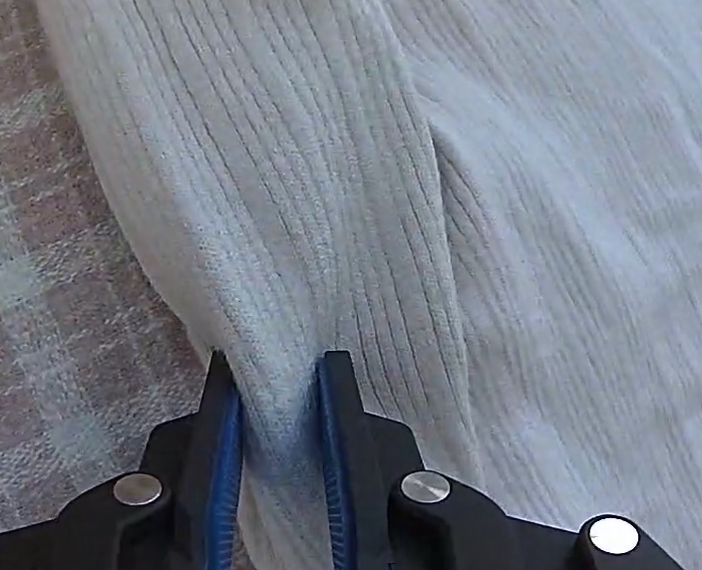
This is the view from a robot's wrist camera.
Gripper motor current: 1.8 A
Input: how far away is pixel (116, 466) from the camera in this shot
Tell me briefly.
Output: The range from the camera to pixel (116, 466) is 15.0 cm.
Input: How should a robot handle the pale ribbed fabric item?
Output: Pinch the fabric gently and lift it slowly so the knit isn't snagged or stretched.
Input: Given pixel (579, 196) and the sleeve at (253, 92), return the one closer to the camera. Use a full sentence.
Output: Comparing how far pixel (579, 196) and the sleeve at (253, 92) are from the camera, the nearer is the sleeve at (253, 92).
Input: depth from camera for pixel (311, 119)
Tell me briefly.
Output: The image puts pixel (311, 119) at a depth of 13.3 cm.
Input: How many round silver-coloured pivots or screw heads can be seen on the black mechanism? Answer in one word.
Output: Three
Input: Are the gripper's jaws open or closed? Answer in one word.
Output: Open
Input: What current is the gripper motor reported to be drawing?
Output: The gripper motor is drawing 1.8 A.
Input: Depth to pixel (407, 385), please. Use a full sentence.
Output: From where the picture was taken, pixel (407, 385) is about 13.3 cm away.
